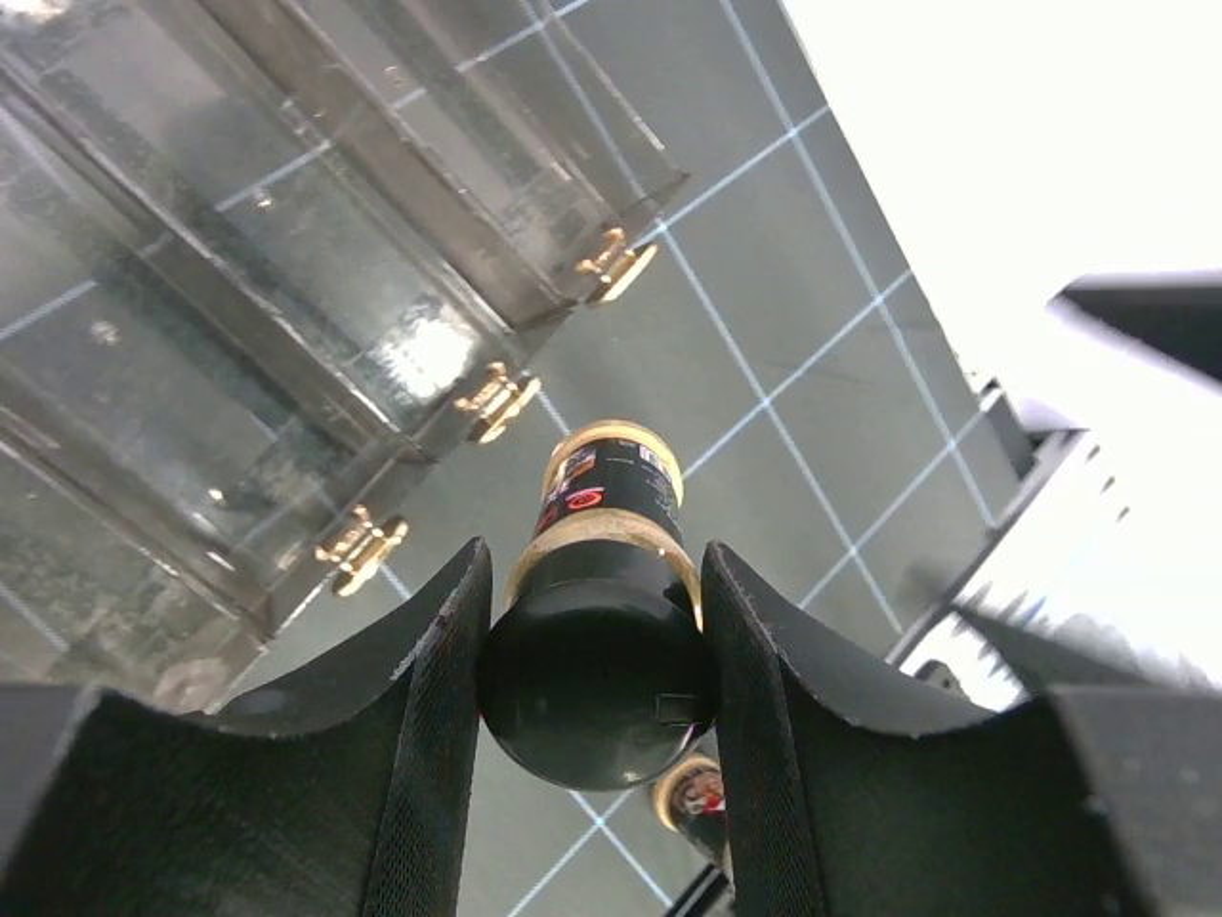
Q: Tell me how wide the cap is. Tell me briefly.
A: Roughly 38 mm.
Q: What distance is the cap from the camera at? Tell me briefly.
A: Depth: 116 mm.
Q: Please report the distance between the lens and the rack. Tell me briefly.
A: 303 mm.
